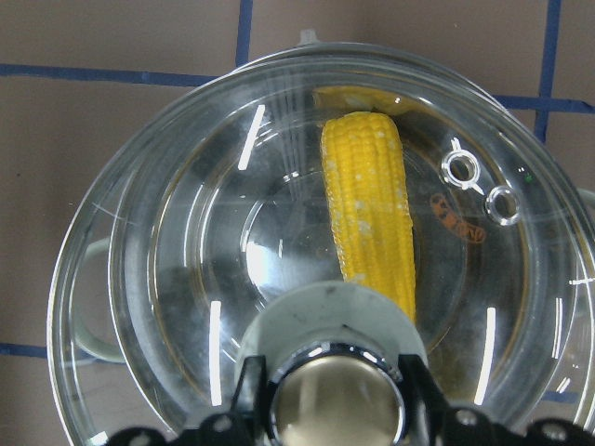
Query: Could you work out the distance between the spot at (122, 308) and the spot at (518, 400)? Answer in cm. Digits only.
Result: 19.9
Query: what depth is the spot at (228, 129) at
Answer in cm. Digits only.
Result: 20.8
Query: Which one is farther, camera-wise: the spot at (10, 207) or the spot at (122, 308)?
Result: spot at (10, 207)
Query: Which is at a greater distance from the camera, the spot at (430, 161) or the spot at (518, 400)?
Result: spot at (430, 161)
Query: How much further from the lens than the spot at (416, 424) is the spot at (535, 232)? Answer in cm. Digits only.
Result: 6.9
Query: How far is the spot at (430, 161) located from the spot at (10, 207)? Answer in cm. Digits only.
Result: 34.2
